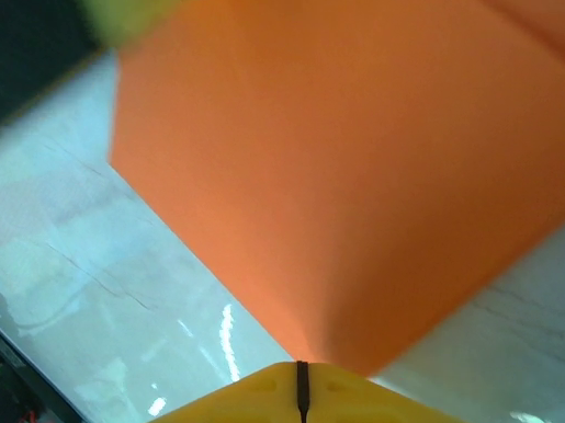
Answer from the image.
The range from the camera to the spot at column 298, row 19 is 7 cm.
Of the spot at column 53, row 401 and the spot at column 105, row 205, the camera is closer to the spot at column 105, row 205.
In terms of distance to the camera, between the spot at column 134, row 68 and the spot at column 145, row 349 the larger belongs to the spot at column 145, row 349.
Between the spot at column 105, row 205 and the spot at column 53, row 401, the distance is 25 cm.
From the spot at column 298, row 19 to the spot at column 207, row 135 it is 4 cm.
